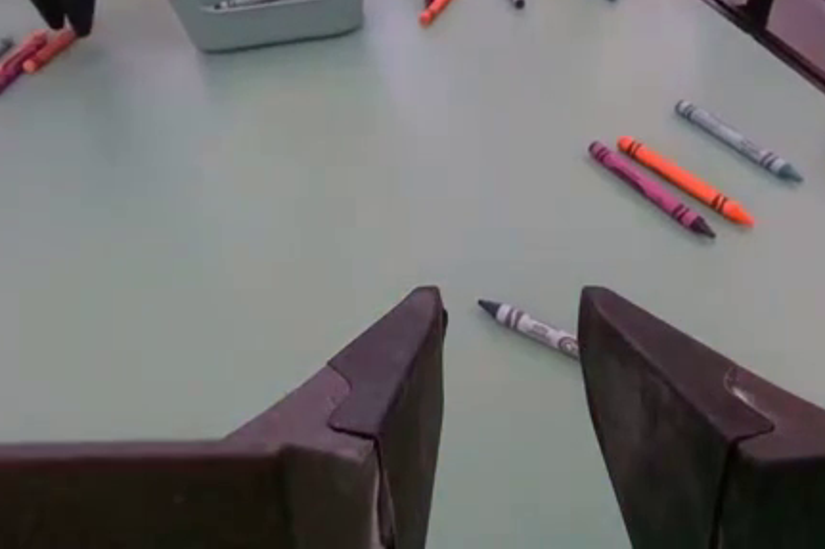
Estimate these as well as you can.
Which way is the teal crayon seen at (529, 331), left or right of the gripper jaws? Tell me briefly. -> Going by the photo, right.
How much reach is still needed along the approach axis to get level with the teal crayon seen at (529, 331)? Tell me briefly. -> About 14.4 cm.
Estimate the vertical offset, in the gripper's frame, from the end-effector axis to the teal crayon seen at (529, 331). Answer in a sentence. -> Offset is 8.9 cm down.
